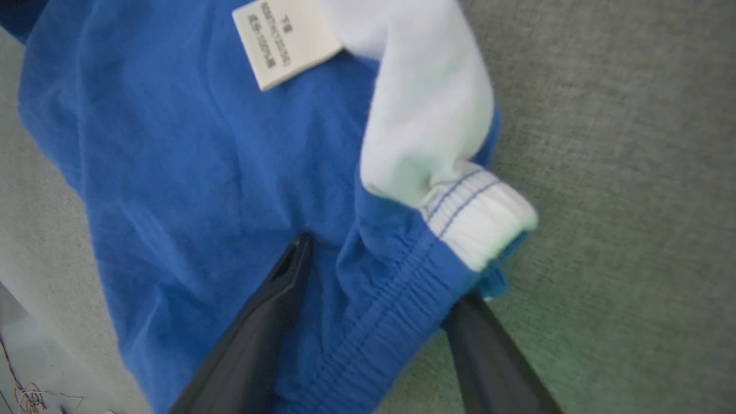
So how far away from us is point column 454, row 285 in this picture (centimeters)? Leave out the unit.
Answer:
7.1
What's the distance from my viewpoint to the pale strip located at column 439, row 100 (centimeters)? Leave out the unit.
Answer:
6.7
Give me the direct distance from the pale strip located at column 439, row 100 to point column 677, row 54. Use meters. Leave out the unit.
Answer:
0.066
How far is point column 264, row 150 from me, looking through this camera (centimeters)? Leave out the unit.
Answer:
9.3
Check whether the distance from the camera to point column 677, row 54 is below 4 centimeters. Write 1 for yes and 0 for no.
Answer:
0
